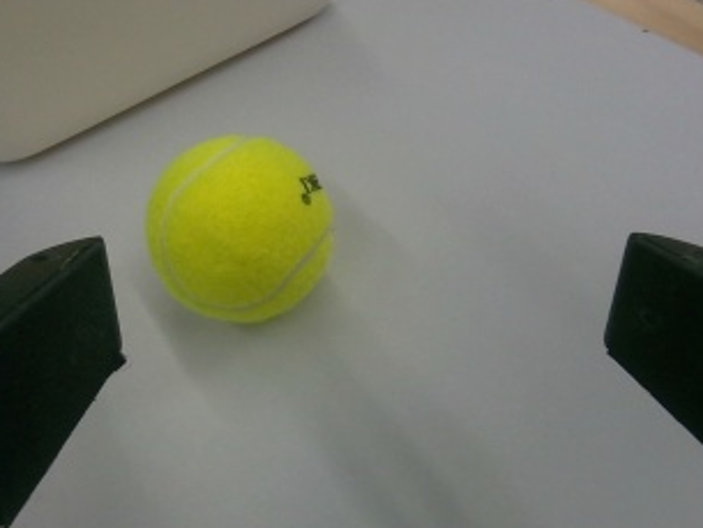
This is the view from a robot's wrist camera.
If I'm looking through this camera, how far away is the spot at <54, 351>? Answer: 70 mm
If I'm looking through this camera, how far away is the spot at <201, 423>? Answer: 174 mm
Quick one: depth of the spot at <67, 17>? Answer: 207 mm
Is the spot at <517, 139> set back farther from the camera than the spot at <35, 275>? Answer: yes
Quick one: depth of the spot at <192, 289>? Answer: 159 mm
Tell me how far into the scene the spot at <535, 199> sits, measured from the camera. Answer: 237 mm
